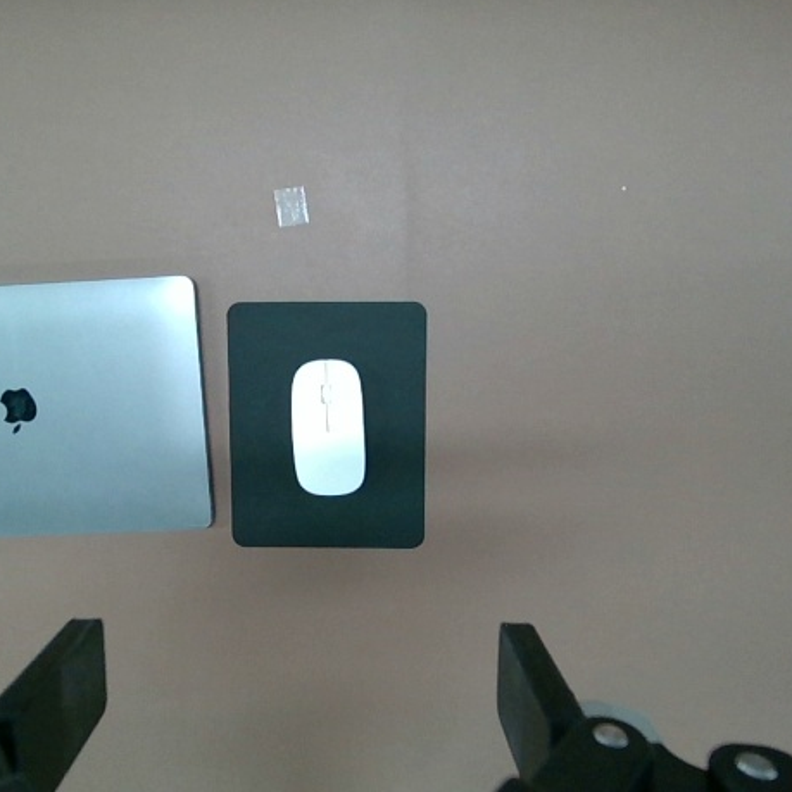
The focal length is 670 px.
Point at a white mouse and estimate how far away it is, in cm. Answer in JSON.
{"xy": [326, 390], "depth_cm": 53.1}
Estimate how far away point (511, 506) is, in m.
0.562
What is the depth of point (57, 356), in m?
0.545
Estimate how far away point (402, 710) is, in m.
0.585
